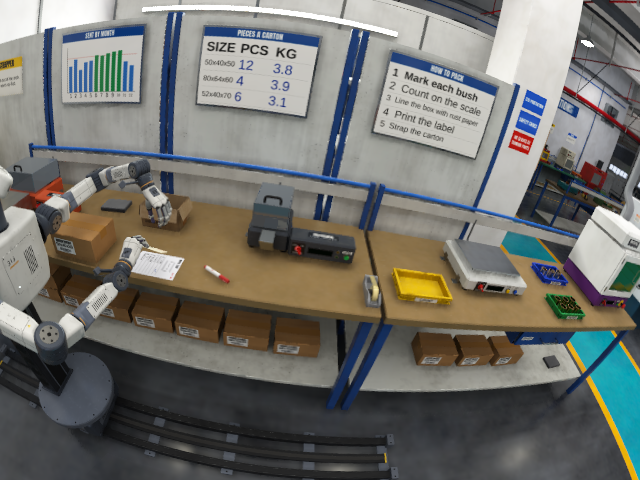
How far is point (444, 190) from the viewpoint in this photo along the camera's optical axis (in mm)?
1700

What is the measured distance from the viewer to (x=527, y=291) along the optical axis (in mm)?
1545

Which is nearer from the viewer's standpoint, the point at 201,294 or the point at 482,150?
the point at 201,294

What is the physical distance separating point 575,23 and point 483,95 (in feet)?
8.01

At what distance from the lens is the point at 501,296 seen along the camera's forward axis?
146.1cm

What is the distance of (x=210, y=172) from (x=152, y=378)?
1.26 metres

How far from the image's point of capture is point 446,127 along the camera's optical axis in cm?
148.3

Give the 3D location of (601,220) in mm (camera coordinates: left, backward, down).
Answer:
(-1900, -1527, -132)

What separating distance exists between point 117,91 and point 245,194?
96.4cm

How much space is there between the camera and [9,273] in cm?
64.1

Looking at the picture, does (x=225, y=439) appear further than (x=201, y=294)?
Yes

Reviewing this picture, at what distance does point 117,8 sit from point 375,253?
4426 millimetres

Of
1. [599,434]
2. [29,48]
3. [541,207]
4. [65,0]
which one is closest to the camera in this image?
[29,48]

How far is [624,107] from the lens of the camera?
6373 millimetres

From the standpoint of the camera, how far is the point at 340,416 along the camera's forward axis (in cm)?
164.7

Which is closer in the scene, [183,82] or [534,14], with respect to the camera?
[183,82]

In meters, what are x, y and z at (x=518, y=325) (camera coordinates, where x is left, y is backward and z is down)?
(-0.963, -1.282, 0.415)

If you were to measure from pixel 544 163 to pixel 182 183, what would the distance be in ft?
30.26

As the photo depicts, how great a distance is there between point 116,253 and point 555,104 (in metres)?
3.94

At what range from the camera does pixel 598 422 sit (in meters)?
1.60

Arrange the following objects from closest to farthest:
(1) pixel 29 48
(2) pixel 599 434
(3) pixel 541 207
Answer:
(1) pixel 29 48 < (2) pixel 599 434 < (3) pixel 541 207

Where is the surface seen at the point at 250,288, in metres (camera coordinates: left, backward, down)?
(0.273, -1.208, 0.190)

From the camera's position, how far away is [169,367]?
5.510 feet
